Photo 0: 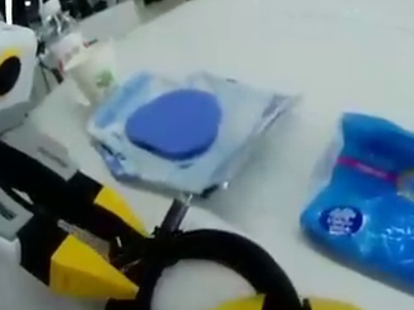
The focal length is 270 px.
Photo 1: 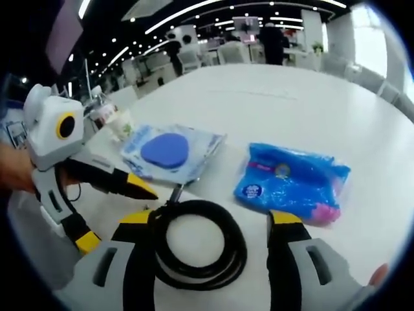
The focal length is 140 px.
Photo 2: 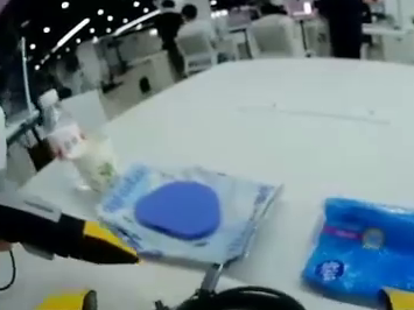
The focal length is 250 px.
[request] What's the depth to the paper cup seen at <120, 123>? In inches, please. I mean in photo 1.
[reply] 10.3
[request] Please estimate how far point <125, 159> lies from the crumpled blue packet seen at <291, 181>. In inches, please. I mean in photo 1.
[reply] 11.8
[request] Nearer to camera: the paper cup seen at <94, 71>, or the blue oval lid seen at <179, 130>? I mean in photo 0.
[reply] blue oval lid
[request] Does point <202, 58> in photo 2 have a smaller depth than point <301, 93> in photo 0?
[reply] no
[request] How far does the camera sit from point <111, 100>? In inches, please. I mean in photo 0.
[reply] 11.8
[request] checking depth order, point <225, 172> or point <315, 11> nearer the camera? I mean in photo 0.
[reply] point <225, 172>
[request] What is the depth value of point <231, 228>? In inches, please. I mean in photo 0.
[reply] 6.1
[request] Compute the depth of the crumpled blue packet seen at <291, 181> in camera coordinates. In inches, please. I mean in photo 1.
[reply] 5.3
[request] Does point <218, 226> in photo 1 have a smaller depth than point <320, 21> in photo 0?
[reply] yes
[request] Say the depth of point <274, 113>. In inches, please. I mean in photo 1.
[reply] 10.7
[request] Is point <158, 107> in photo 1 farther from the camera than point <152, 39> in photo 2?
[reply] no
